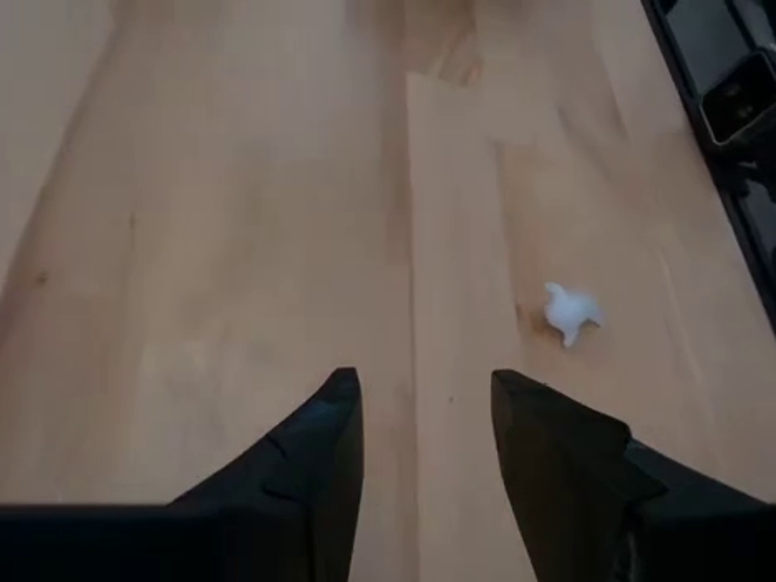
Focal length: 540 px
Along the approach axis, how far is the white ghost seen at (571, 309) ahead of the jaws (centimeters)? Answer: About 12.0 cm
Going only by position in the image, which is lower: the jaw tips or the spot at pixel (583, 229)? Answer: The jaw tips
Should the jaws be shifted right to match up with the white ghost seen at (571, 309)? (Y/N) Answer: Y
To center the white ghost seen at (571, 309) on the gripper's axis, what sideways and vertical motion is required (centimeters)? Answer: 6.8 cm to the right / 2.6 cm down
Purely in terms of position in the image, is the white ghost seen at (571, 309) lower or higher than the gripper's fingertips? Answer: Higher
